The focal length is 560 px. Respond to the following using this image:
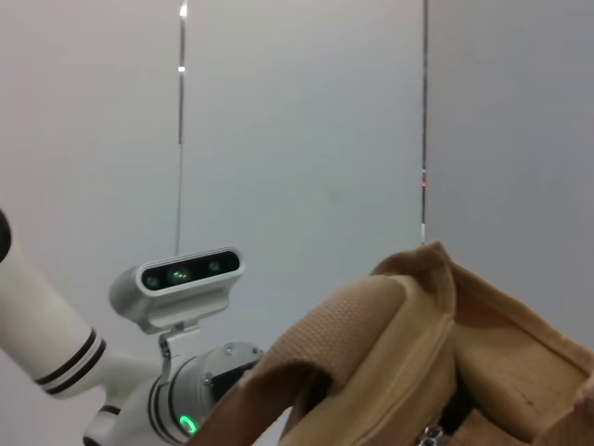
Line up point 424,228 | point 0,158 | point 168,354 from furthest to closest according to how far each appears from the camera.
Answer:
point 424,228
point 0,158
point 168,354

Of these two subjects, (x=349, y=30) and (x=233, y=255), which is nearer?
(x=233, y=255)

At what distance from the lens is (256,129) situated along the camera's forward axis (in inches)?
33.33

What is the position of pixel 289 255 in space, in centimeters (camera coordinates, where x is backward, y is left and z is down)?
(-85.8, 2.2, 4.7)

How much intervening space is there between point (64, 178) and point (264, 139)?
285mm

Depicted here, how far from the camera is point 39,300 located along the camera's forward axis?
44.4cm

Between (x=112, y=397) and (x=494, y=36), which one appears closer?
(x=112, y=397)

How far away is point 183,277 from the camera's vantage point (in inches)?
15.37

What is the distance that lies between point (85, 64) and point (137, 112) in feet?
0.304

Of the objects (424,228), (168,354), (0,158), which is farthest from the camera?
(424,228)

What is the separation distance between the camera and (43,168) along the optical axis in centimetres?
76.7

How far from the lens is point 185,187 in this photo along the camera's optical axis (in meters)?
0.817

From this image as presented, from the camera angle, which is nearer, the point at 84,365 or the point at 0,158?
the point at 84,365

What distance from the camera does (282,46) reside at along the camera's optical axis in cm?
86.1

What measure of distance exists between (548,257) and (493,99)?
0.789 ft

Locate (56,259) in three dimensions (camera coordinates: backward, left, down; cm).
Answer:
(-76.9, 33.5, 4.8)

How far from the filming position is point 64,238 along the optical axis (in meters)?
0.772

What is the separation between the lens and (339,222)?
0.881 meters

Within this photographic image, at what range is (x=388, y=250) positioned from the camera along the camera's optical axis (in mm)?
903

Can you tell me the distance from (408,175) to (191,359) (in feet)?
2.002

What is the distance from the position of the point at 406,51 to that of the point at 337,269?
371 millimetres

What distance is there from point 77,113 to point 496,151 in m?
0.587

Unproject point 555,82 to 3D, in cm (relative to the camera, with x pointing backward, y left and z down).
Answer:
(-72.2, -32.1, -18.1)
